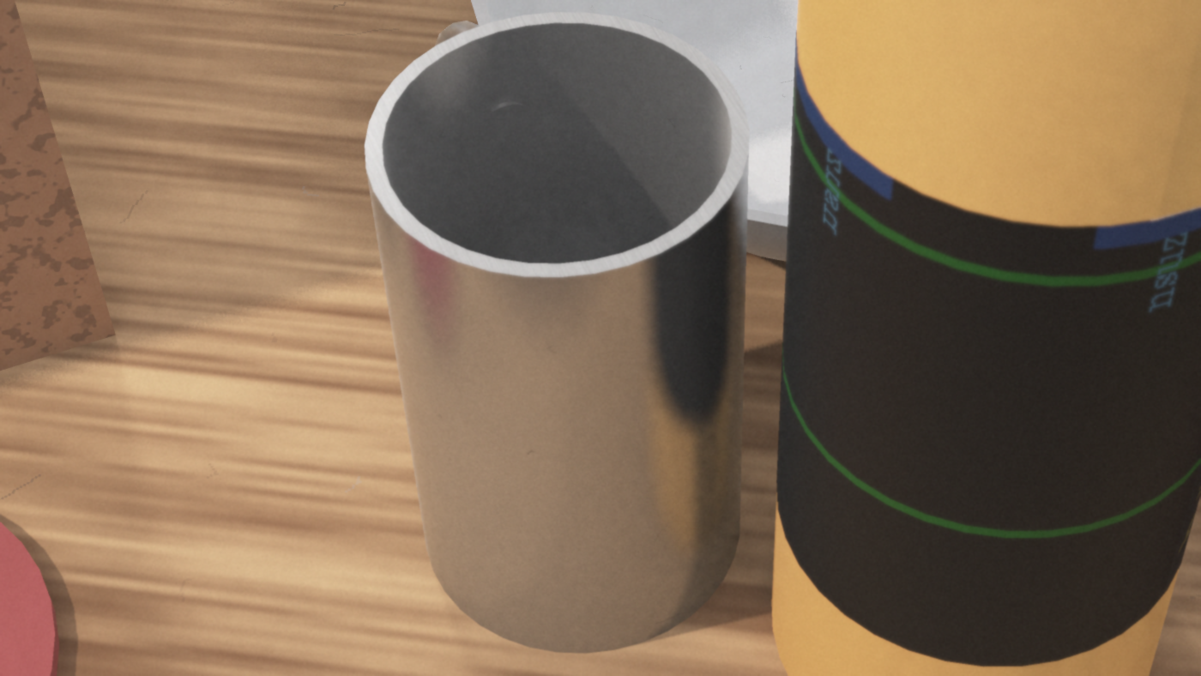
The mug at pixel (576, 362) sits 0.367 meters from the camera.
Between pixel (904, 123) and pixel (404, 464), the one that lies farther from the camera is pixel (404, 464).
The distance between the camera and pixel (1003, 641) comes out to 0.375 meters.
